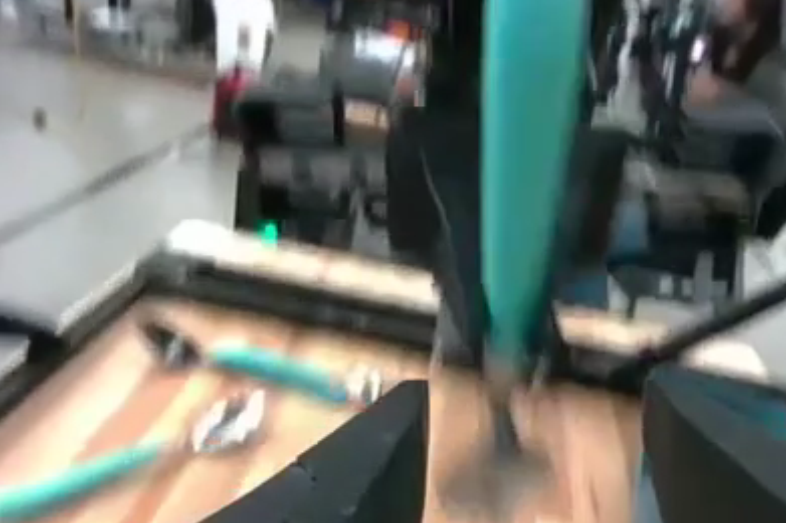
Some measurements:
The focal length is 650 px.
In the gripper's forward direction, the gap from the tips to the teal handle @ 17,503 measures 242 mm.
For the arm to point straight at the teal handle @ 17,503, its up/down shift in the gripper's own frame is 208 mm down.
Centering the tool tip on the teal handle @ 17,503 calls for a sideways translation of 307 mm to the left.
